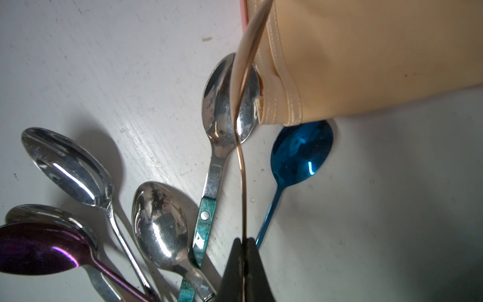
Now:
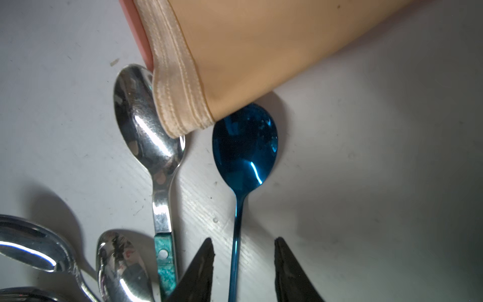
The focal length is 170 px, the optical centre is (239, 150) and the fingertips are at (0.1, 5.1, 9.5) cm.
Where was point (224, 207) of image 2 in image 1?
[263, 192]
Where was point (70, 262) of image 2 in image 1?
[107, 199]
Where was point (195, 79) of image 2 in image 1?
[294, 86]
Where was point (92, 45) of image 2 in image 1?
[191, 17]
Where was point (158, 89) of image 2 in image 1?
[268, 84]
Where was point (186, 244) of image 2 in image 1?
[220, 213]
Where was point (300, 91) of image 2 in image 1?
[352, 125]
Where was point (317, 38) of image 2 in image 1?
[384, 93]
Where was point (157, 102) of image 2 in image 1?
[266, 94]
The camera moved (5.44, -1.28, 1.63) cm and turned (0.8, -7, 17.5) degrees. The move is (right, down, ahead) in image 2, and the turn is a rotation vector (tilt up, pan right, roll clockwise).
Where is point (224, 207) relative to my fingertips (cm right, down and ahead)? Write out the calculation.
In image 1: (263, 192)
Lens distortion: small
With the camera's turn undone = (263, 192) rotated by (-0.8, 7, -17.5) degrees = (297, 183)
Disparity in x = 297 - 224 = 73 px
Pixels from centre = 297 - 239 = 58 px
Depth = (focal length · move right - pixels from centre · move ahead) / disparity = (170 · 5.44 - 58 · 1.63) / 73 = (924.8 - 94.54) / 73 = 830.26 / 73 = 11.4 cm
Right of the camera ≈ -1.0 cm
Down from the camera ≈ 3.6 cm
Offset = (right, down, depth) - fingertips = (-1.0, 3.6, 11.4) - (0.1, 5.1, 9.5) = (-1.1, -1.5, 1.9) cm
Would the fingertips close on that exact spot? no
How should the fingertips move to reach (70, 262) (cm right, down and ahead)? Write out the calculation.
In image 1: (107, 199)
Lens distortion: small
With the camera's turn undone = (107, 199) rotated by (-0.8, 7, -17.5) degrees = (156, 230)
Disparity in x = 156 - 70 = 86 px
Pixels from centre = 156 - 239 = -83 px
Depth = (focal length · move right - pixels from centre · move ahead) / disparity = (170 · 5.44 - (-83) · 1.63) / 86 = (924.8 - (-135.29)) / 86 = 1060.09 / 86 = 12.3 cm
Right of the camera ≈ -12.3 cm
Down from the camera ≈ 7.6 cm
Offset = (right, down, depth) - fingertips = (-12.3, 7.6, 12.3) - (0.1, 5.1, 9.5) = (-12.4, 2.5, 2.8) cm
Would the fingertips close on that exact spot? no
